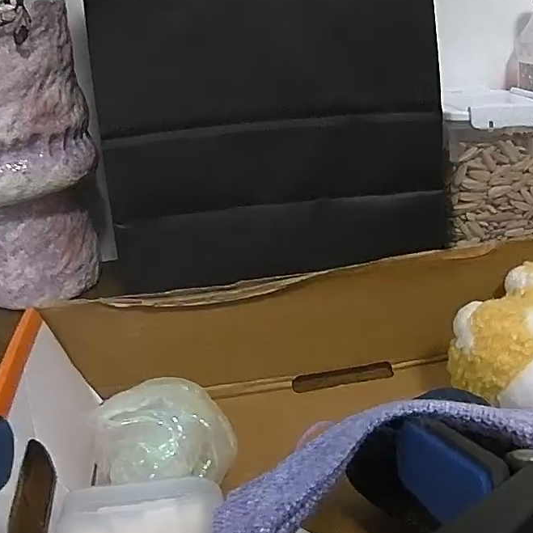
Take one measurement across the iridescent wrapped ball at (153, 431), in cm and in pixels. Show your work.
True size ~ 5.9 cm
Opposite edges: (95, 431), (233, 431)
Size in pixels = 233 - 95 = 138 px
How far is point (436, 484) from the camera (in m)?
0.118
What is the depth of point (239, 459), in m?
0.289
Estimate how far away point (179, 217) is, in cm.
45.3
